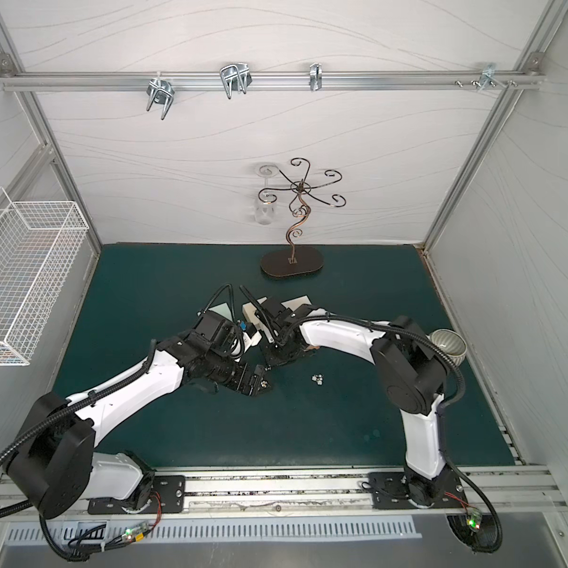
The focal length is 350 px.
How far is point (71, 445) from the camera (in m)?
0.413
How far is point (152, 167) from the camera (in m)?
1.051
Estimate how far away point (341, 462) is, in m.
0.799
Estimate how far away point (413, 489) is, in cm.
66.9
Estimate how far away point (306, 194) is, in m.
0.939
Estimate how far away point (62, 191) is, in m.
1.050
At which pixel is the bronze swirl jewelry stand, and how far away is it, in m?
(302, 200), 0.988 m
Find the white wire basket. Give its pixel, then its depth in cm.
(32, 261), 76.0 cm
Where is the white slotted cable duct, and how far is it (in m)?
(392, 528), 0.717 m
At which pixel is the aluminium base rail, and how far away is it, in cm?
(473, 490), 72.6 cm
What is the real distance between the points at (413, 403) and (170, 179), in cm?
91.3
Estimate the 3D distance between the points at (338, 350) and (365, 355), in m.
0.089
